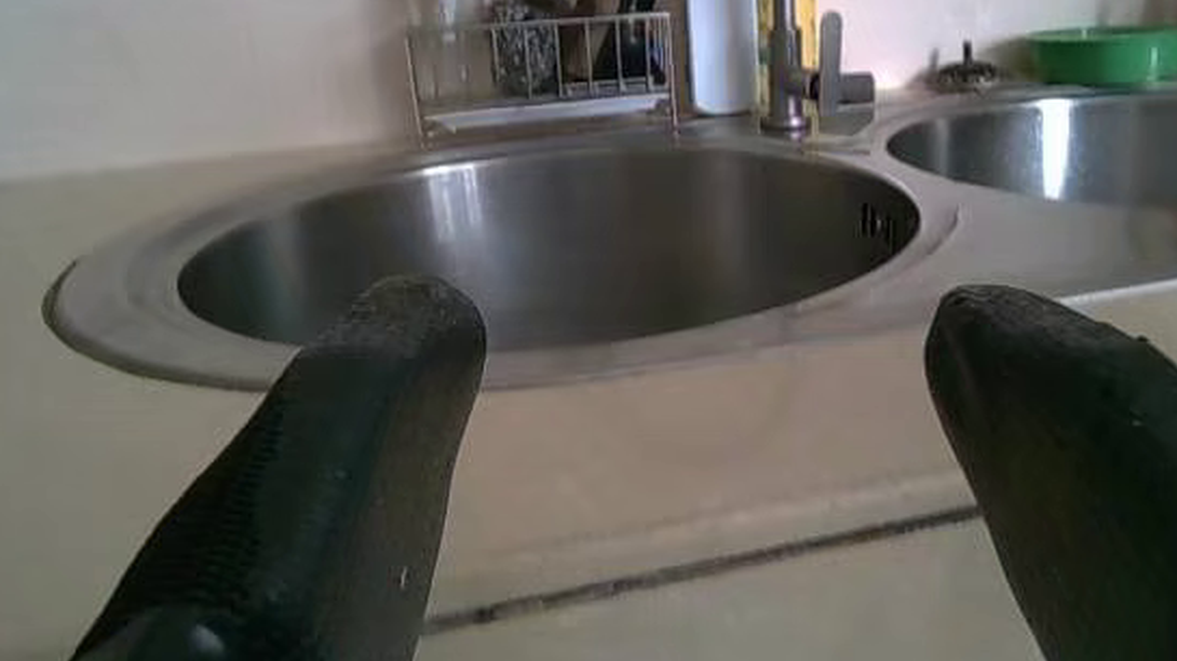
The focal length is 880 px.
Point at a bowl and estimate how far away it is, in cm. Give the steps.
Pixel: (1093, 57)
Edge pixels: (1114, 27), (1114, 83)
Apparent size = 83 - 27 = 56 px
Physical size ≈ 4.5 cm
Depth = focal length · physical size / apparent size = 880 · 4.5 / 56 = 70.7 cm
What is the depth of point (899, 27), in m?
0.769
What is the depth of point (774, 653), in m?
0.184
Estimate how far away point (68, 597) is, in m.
0.168
